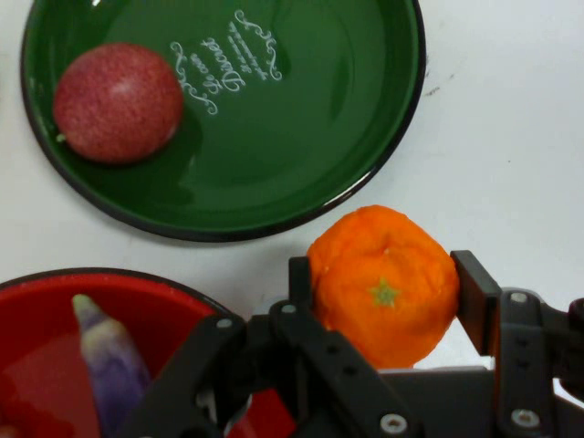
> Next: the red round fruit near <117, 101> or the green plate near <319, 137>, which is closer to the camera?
the red round fruit
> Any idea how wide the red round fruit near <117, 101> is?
6.4cm
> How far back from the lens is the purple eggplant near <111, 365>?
25.3cm
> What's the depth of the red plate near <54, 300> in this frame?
26.9cm
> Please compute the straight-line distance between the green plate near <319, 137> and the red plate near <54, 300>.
16.4cm
